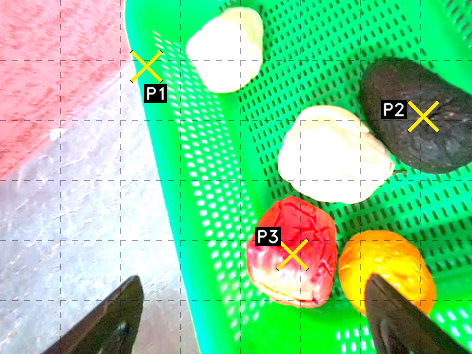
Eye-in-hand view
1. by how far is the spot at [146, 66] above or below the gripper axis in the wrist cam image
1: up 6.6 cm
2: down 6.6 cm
1
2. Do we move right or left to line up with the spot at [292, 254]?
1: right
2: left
1
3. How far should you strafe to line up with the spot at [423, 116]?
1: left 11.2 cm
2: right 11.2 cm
2
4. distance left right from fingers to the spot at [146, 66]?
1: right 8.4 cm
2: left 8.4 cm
2
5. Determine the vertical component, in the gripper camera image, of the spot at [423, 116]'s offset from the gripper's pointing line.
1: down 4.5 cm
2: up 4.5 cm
2
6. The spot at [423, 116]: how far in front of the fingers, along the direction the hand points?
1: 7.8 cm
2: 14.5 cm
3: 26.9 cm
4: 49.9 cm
1
